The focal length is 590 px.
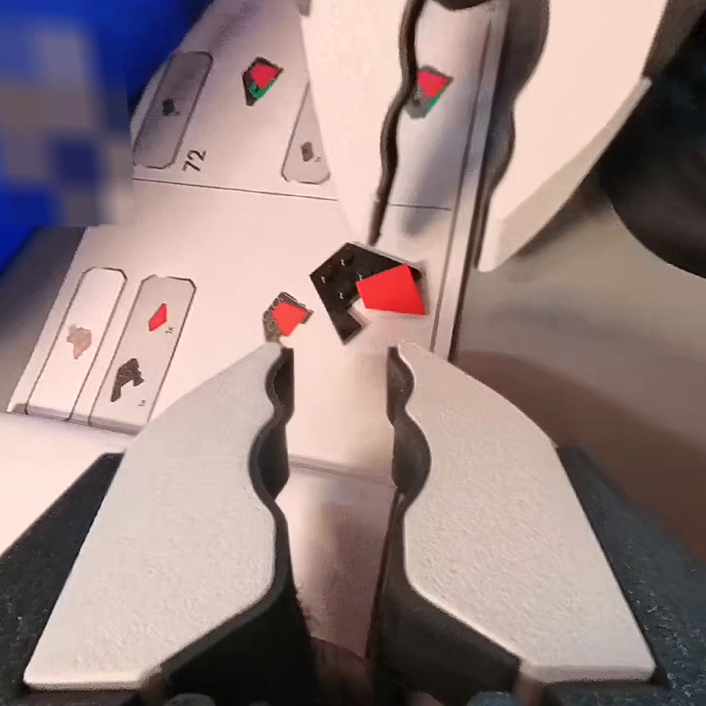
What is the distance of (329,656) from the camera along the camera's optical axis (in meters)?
0.134

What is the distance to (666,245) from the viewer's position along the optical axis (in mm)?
172

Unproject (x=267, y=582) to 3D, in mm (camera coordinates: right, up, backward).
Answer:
(-11, -29, -71)

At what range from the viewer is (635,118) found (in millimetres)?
180

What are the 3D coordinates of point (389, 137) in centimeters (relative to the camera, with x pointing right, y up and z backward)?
(0.9, 5.3, -15.0)

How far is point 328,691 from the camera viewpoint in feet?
0.433

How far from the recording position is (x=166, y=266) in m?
0.193

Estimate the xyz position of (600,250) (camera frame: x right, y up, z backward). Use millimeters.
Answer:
(73, 30, -180)

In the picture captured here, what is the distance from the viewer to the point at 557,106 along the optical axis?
134mm

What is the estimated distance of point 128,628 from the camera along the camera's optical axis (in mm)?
66

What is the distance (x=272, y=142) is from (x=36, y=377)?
110 mm

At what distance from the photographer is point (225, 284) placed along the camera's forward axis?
0.188 meters

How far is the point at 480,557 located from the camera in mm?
75
